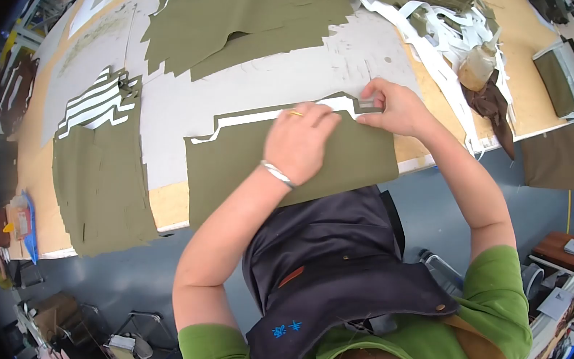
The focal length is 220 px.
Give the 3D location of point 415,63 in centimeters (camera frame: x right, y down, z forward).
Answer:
(24.5, -23.1, 34.1)

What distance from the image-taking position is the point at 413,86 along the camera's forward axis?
13.18 inches

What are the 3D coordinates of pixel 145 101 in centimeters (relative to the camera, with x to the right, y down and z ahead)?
(-29.9, -16.1, 37.8)

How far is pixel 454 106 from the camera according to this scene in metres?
0.328

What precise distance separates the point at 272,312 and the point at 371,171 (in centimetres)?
26.6

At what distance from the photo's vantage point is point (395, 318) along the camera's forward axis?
0.204 m

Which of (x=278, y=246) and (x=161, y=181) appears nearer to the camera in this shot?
(x=161, y=181)

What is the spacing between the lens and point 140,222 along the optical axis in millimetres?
365

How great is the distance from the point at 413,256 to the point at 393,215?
811 millimetres

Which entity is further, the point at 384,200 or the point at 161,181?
the point at 384,200

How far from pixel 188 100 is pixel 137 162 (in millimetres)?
156

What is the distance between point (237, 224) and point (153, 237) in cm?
23.1

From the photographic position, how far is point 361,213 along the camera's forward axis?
446mm

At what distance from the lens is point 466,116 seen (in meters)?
0.326

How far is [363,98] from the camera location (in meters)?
0.333

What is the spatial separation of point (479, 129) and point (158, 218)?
66.4 centimetres

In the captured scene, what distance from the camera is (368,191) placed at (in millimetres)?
481

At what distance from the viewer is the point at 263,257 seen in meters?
0.452

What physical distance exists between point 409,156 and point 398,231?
0.179m

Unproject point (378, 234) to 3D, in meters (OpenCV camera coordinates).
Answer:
(0.188, 0.115, 0.425)
